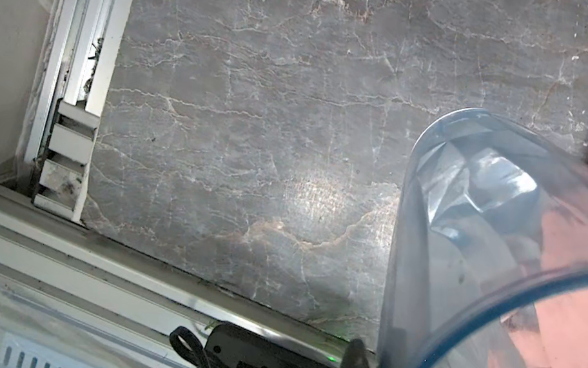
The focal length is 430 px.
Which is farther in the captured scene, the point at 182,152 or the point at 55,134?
the point at 55,134

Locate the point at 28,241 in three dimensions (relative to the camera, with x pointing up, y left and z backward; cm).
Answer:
(-3.8, 20.4, -41.0)

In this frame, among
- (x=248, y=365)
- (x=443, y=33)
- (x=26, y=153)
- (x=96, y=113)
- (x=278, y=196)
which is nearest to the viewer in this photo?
(x=443, y=33)

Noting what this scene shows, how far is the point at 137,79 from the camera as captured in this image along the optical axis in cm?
34.2

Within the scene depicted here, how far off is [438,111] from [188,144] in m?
0.187

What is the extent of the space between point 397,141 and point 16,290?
326 mm

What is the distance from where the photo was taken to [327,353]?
37.2 centimetres

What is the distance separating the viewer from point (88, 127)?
1.251ft

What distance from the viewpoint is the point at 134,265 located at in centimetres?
39.0

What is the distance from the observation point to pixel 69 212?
401mm

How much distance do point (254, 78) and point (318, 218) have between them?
0.357 ft

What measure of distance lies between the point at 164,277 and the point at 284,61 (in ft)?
0.625

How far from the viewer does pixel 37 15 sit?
385 millimetres

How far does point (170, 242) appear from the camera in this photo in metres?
0.376

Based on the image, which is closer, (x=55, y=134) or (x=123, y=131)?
(x=123, y=131)

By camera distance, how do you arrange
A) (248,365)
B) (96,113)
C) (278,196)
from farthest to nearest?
(248,365) → (96,113) → (278,196)

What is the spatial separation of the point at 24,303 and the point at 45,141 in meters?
0.121

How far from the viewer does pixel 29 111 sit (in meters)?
0.421

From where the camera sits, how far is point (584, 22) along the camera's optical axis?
0.251m

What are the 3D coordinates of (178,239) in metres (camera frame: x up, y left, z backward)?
(-0.037, 0.084, -0.374)

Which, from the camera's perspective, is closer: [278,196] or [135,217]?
[278,196]

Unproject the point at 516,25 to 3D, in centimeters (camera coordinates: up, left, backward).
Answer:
(10.1, -15.2, -26.3)

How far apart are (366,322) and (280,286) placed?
7.4 cm
